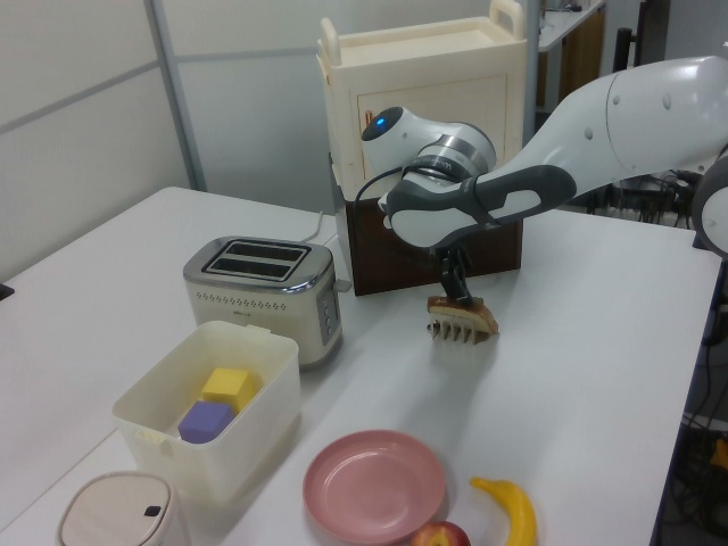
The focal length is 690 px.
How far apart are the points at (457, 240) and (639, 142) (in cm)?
40.4
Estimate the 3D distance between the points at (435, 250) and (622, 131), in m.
0.415
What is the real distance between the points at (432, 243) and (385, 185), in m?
0.143
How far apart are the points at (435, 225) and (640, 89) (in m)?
0.281
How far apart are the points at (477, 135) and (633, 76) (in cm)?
24.6
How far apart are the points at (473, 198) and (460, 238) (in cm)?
26.1
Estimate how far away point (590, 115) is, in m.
0.707
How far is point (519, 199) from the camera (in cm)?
76.7
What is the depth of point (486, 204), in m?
0.791
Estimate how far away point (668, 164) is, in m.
0.684
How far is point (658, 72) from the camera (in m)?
0.665
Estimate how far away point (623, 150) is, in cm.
69.0
